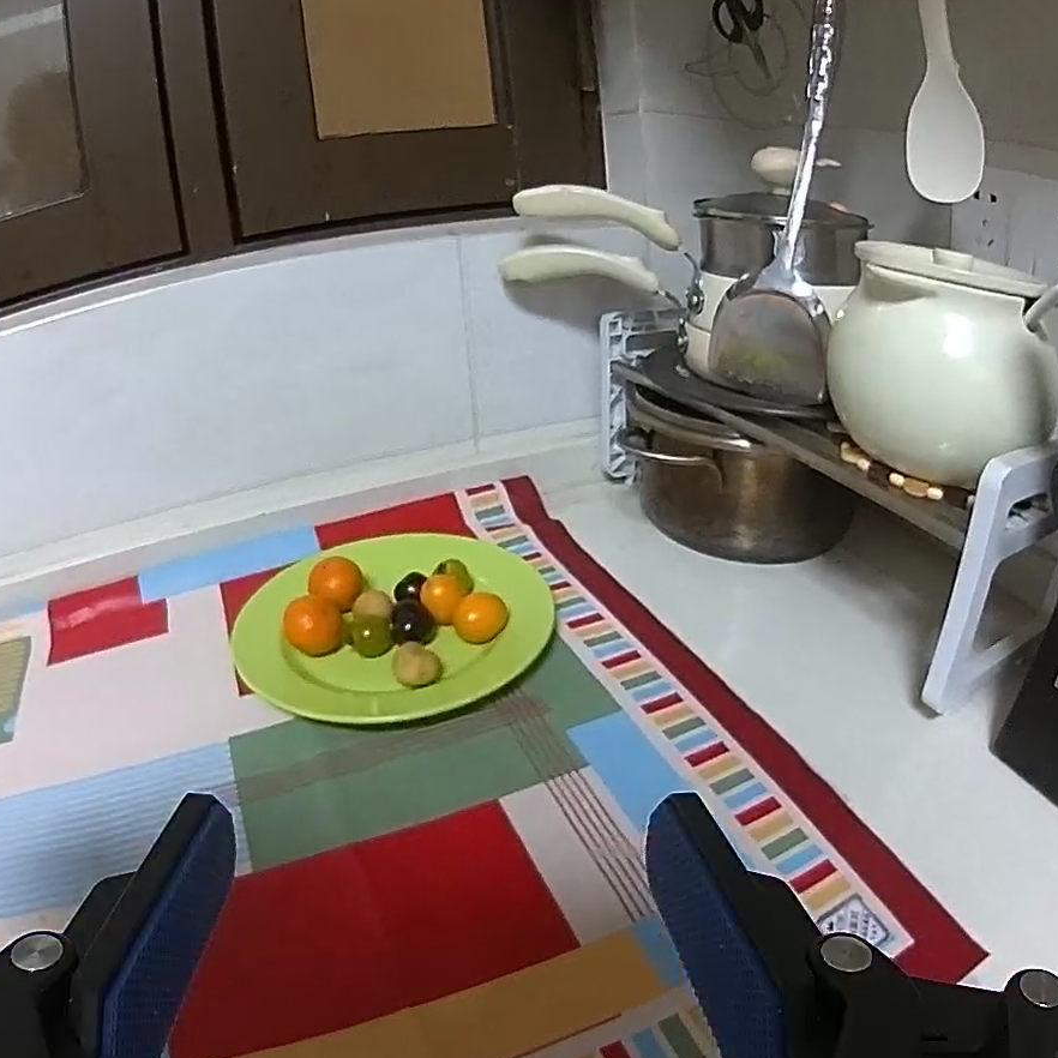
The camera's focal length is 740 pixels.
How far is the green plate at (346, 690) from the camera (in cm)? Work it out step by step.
Real size ≈ 21.8 cm
Opposite edges: (233, 654), (553, 604)
Size in pixels = √((553 - 233)² + (654 - 604)²) = 324 px
Distance from the camera = focal length × real size / size in pixels = 740 × 21.8 / 324 = 49.8 cm
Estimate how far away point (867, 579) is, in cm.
51.8
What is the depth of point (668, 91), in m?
0.532
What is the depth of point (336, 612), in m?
0.490
